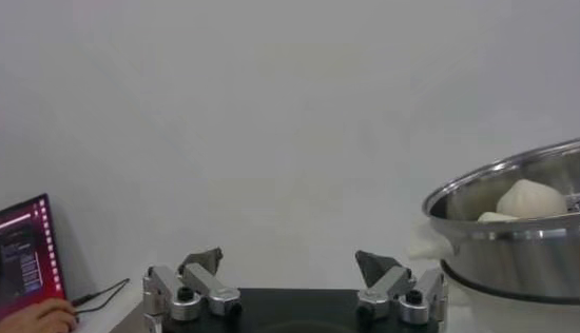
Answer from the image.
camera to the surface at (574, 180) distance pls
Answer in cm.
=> The surface at (574, 180) is at a depth of 47.2 cm.
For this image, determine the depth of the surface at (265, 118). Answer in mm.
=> The distance between the lens and the surface at (265, 118) is 702 mm.
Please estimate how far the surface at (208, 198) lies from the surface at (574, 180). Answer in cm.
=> Between the surface at (208, 198) and the surface at (574, 180), the distance is 60.5 cm.
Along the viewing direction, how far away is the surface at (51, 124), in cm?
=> The depth of the surface at (51, 124) is 73.4 cm.
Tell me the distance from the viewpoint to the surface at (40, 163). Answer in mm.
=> The surface at (40, 163) appears at a camera distance of 742 mm.
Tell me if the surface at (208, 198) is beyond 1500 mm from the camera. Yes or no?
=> No.
